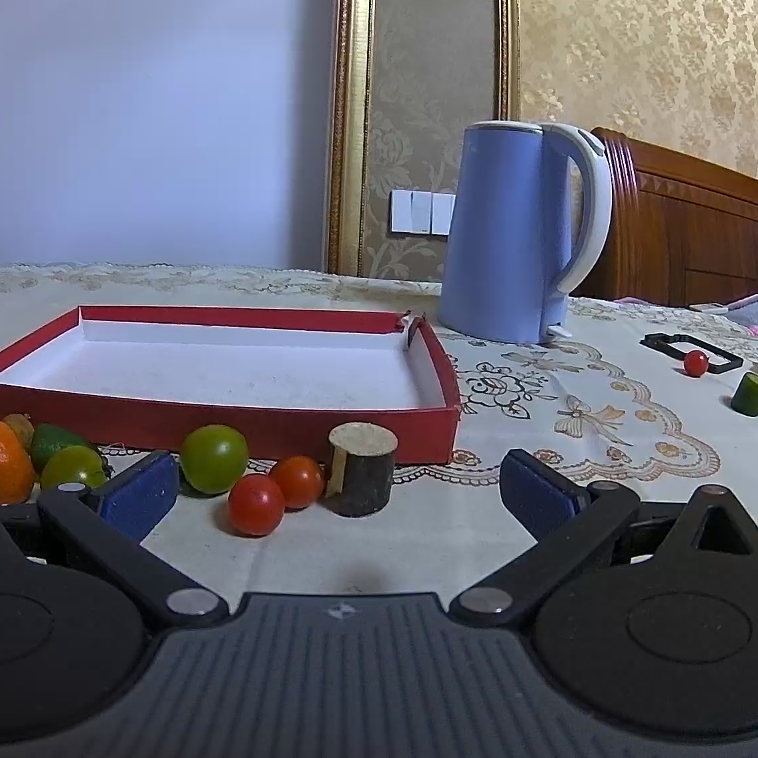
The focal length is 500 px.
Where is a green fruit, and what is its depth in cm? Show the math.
Pixel: (213, 455)
Opposite edges: (213, 425), (213, 494)
Size in the image = 494 - 425 = 69 px
True size ~ 3.4 cm
Depth = focal length * true size / size in the image = 500 * 3.4 / 69 = 24.6 cm
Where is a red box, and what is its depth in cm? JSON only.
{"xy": [95, 370], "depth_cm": 37.4}
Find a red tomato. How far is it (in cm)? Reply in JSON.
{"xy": [254, 503], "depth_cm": 20.8}
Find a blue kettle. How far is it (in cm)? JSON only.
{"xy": [514, 265], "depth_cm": 49.0}
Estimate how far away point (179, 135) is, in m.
1.032
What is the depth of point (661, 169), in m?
1.058
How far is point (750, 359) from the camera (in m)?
0.483
